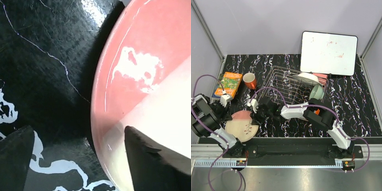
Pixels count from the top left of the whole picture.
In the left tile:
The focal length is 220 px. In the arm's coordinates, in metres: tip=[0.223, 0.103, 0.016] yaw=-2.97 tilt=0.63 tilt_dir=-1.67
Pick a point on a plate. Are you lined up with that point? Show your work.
Plate: pixel (181, 79)
Spot straight below the gripper: (75, 126)
Gap right in the picture ≈ 0.075 m
Gap up in the picture ≈ 0.035 m
Picture right, in the arm's axes = (cos(yaw), sin(yaw)) = (cos(-2.97), sin(-2.97)) = (-0.985, -0.171)
Picture up, in the arm's axes = (-sin(yaw), cos(yaw)) = (0.171, -0.985)
Move = gap right × picture right + gap up × picture up = 0.075 × (-0.985, -0.171) + 0.035 × (0.171, -0.985) = (-0.068, -0.047) m
Target = tip + move = (0.223, 0.103) + (-0.068, -0.047) = (0.155, 0.056) m
Length of the move = √((-0.068)² + (-0.047)²) = 0.083 m
Lined up (within 0.02 m)? 0.083 ≥ 0.02, so no
